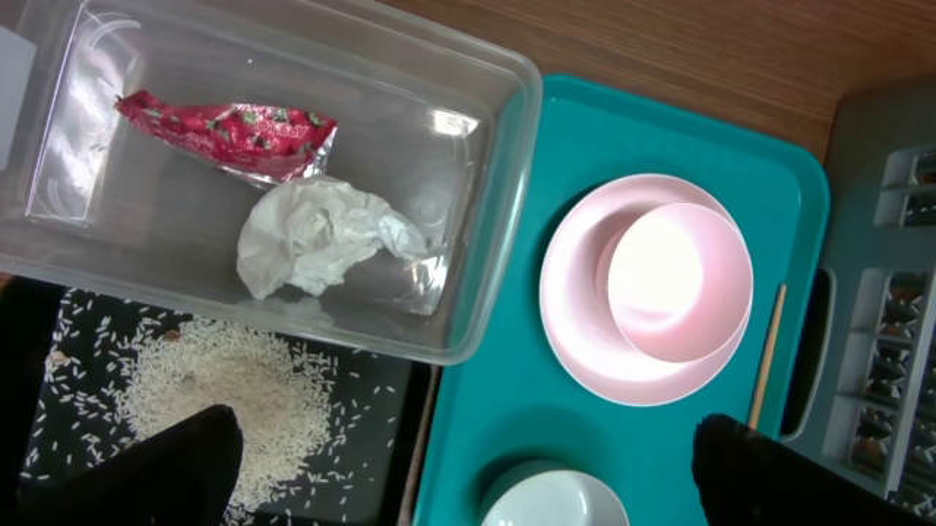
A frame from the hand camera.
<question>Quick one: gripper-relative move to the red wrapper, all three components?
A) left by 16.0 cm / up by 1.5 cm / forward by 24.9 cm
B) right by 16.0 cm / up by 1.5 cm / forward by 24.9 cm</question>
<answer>A</answer>
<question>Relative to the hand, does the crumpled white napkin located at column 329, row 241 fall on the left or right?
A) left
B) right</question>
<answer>A</answer>
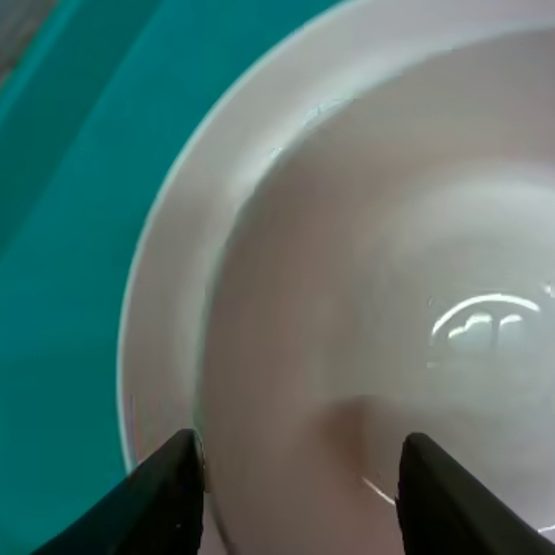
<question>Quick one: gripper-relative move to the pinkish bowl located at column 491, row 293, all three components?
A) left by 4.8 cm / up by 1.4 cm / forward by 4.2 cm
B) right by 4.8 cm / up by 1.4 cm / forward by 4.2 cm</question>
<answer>B</answer>
